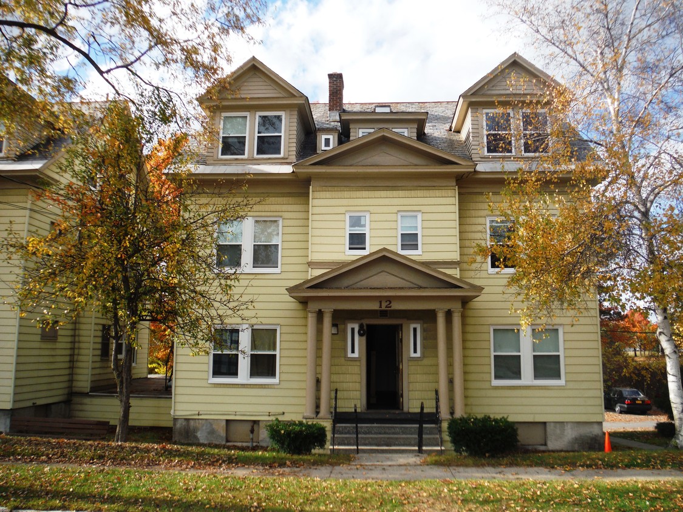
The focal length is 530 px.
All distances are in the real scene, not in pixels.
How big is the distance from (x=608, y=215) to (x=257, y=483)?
9018 mm

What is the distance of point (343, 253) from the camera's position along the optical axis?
15.9 meters

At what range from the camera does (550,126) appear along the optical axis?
13711mm

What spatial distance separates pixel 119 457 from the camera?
1081 centimetres

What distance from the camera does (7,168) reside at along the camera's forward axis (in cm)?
1580

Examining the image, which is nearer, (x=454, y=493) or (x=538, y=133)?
(x=454, y=493)

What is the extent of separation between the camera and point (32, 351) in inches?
640

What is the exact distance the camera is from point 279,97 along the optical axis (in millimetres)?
17078

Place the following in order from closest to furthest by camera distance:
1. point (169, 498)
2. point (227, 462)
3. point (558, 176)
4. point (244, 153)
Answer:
point (169, 498) < point (227, 462) < point (558, 176) < point (244, 153)

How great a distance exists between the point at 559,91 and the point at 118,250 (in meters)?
11.0

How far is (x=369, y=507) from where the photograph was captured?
27.3ft

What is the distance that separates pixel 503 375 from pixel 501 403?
0.83 meters

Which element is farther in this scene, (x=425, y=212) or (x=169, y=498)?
(x=425, y=212)

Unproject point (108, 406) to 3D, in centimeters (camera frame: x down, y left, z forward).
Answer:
(502, 779, 1764)

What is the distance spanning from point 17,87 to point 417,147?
33.8 feet

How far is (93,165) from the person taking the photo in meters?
11.5

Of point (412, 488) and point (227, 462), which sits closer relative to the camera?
point (412, 488)

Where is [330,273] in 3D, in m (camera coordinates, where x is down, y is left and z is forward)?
(0.48, 0.30, 14.70)

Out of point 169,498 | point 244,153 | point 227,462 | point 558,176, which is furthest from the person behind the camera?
point 244,153

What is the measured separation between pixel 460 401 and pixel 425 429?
4.00 feet

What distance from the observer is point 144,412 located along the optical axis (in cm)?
1731

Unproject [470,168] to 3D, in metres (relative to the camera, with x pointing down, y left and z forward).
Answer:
(-2.61, -3.85, 15.70)

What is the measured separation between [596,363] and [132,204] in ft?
44.4
